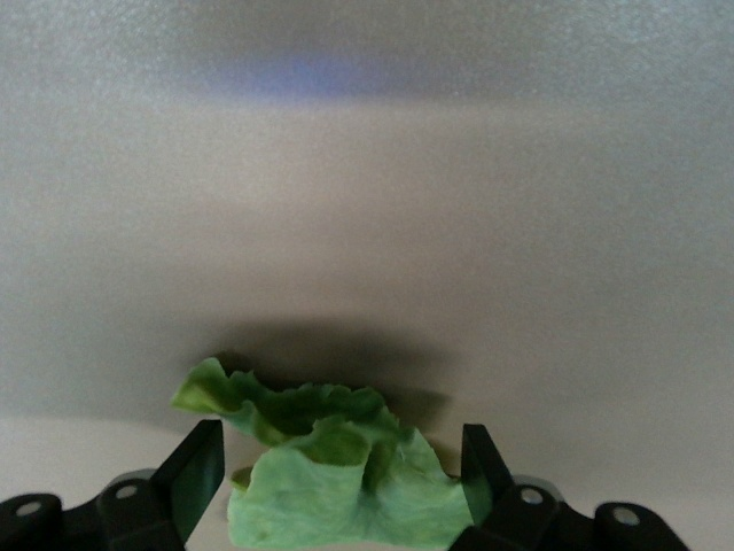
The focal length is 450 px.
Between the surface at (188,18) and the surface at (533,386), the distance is 14.4 cm.
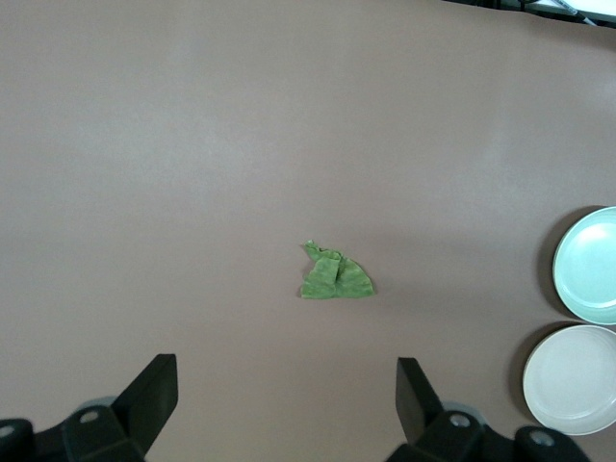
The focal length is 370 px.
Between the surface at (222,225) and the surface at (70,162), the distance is 26.2 cm.
